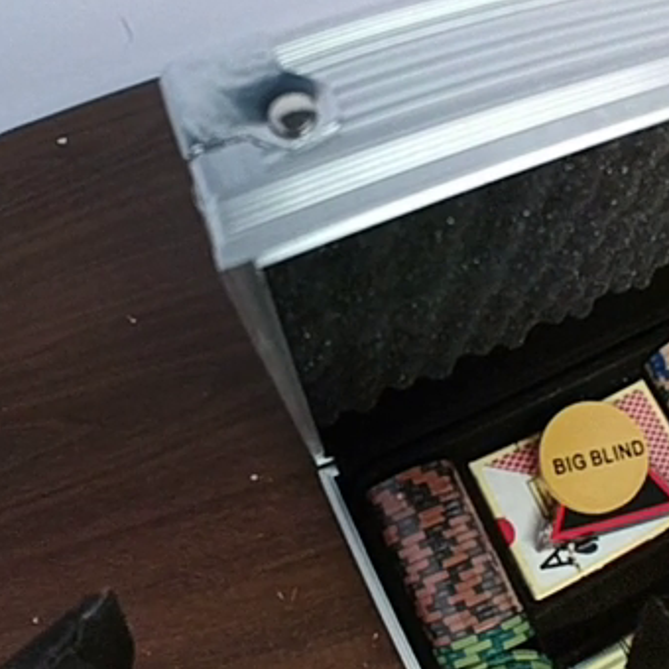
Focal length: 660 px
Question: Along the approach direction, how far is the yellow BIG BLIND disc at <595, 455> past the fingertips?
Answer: 14.4 cm

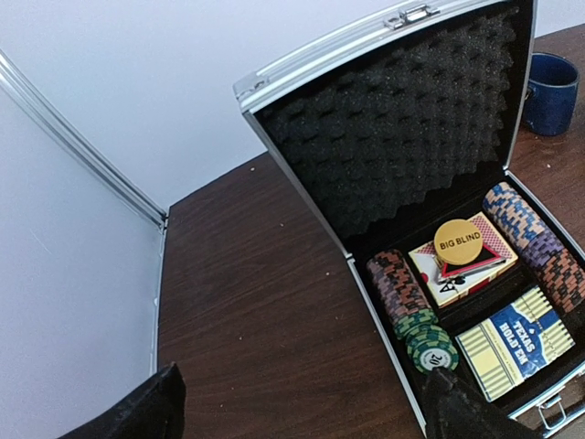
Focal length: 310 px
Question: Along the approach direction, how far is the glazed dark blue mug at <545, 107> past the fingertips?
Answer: 25.3 cm

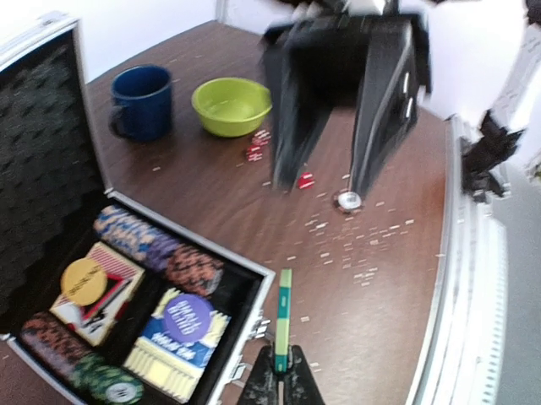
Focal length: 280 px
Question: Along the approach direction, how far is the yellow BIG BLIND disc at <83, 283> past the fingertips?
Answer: 10.8 cm

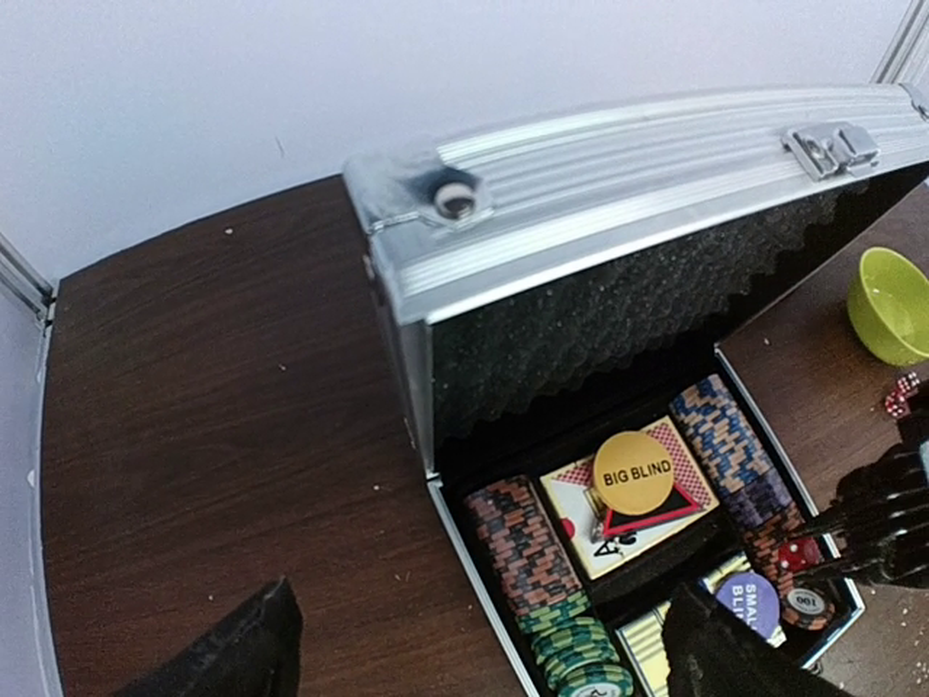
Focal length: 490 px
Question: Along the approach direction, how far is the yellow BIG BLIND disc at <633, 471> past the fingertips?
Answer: 14.5 cm

